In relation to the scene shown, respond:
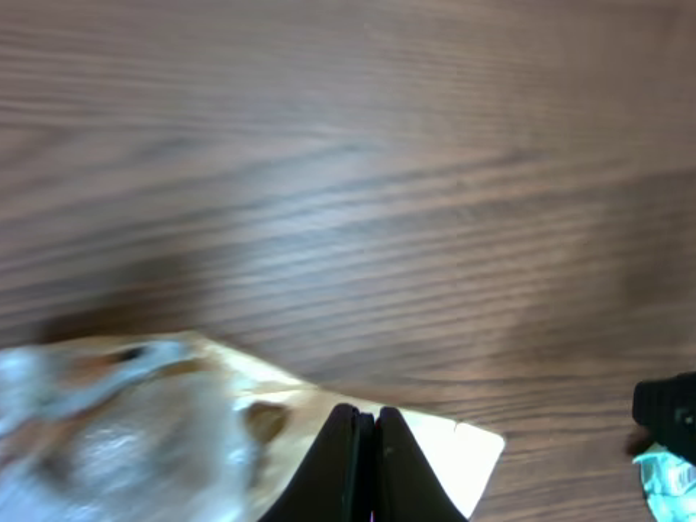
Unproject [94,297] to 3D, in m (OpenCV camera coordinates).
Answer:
(-0.111, 0.016, 0.211)

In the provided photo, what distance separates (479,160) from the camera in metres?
0.259

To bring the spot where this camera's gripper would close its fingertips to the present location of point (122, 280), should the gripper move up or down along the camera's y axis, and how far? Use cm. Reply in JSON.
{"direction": "up", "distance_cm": 2.5}

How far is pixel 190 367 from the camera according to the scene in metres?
0.186

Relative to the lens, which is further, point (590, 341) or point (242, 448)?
point (590, 341)

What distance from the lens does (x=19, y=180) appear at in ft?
0.670

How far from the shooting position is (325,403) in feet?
0.760

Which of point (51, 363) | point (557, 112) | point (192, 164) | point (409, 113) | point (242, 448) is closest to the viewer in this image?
point (51, 363)

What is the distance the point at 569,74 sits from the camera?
0.274 metres

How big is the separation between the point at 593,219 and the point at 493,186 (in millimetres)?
71

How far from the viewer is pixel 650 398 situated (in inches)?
6.69

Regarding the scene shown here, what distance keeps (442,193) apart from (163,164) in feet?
0.461

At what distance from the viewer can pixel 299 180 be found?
0.234m

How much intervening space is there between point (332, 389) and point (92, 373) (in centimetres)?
10.9

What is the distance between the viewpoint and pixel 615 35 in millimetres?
283

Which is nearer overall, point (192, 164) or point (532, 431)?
point (192, 164)

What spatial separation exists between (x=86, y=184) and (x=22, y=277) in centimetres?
4.7

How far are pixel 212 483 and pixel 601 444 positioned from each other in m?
0.227

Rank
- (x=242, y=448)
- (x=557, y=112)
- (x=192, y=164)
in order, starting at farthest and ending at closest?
(x=557, y=112) → (x=192, y=164) → (x=242, y=448)

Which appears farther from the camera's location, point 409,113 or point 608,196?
point 608,196

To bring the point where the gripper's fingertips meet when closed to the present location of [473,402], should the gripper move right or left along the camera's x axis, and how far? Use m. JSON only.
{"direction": "right", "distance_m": 0.067}

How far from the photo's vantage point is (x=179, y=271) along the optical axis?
22.0 cm

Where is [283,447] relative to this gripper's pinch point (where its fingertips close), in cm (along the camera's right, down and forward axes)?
(-3.0, 4.6, 10.7)

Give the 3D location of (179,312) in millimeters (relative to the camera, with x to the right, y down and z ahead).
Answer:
(-78, 24, 220)

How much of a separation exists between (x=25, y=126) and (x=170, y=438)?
5.71 inches

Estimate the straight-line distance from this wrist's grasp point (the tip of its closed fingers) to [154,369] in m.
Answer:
0.115

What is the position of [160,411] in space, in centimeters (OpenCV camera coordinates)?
(-7.1, 5.7, 18.2)
